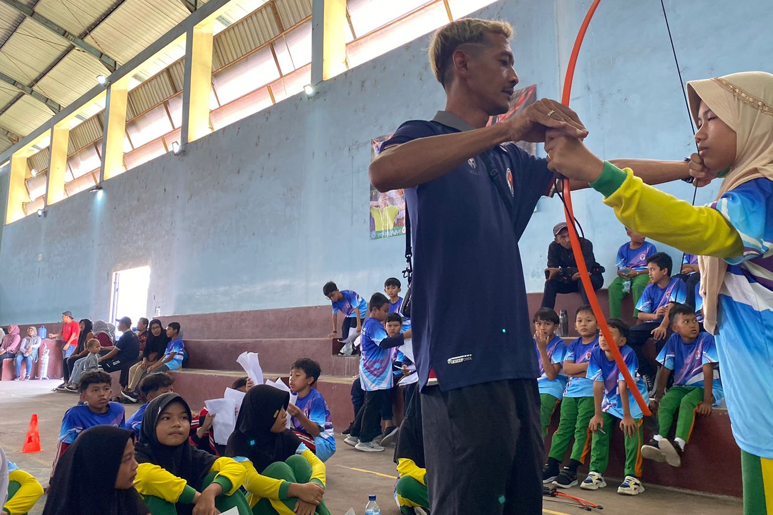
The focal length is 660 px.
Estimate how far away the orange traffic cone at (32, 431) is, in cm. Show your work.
Endpoints: (33, 413), (33, 453)
Real size ≈ 33.0 cm
Apparent size = 453 − 413 = 40 px
Depth = focal length × real size / apparent size = 660 × 33.0 / 40 = 544.5 cm
